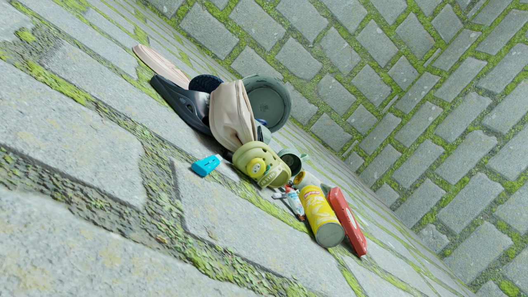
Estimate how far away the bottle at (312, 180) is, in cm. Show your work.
Edges: (295, 176), (327, 196)
Real size parallel to the image plane ≈ 12.2 cm
Size in pixels = √((327 - 295)² + (196 - 176)²) = 38 px
Focal length ≈ 380 px
Depth = focal length × real size / size in pixels = 380 × 12.2 / 38 = 122.0 cm
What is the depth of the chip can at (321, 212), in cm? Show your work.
Edges: (304, 186), (335, 246)
Real size parallel to the image plane ≈ 17.4 cm
Size in pixels = √((335 - 304)² + (246 - 186)²) = 68 px
Depth = focal length × real size / size in pixels = 380 × 17.4 / 68 = 97.2 cm
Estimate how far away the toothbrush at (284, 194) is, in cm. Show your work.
Edges: (271, 196), (299, 192)
Real size parallel to the image plane ≈ 7.5 cm
Size in pixels = √((299 - 271)² + (196 - 192)²) = 28 px
Depth = focal length × real size / size in pixels = 380 × 7.5 / 28 = 101.8 cm
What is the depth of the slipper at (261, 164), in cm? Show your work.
Edges: (241, 146), (287, 182)
Real size parallel to the image plane ≈ 14.5 cm
Size in pixels = √((287 - 241)² + (182 - 146)²) = 58 px
Depth = focal length × real size / size in pixels = 380 × 14.5 / 58 = 95.0 cm
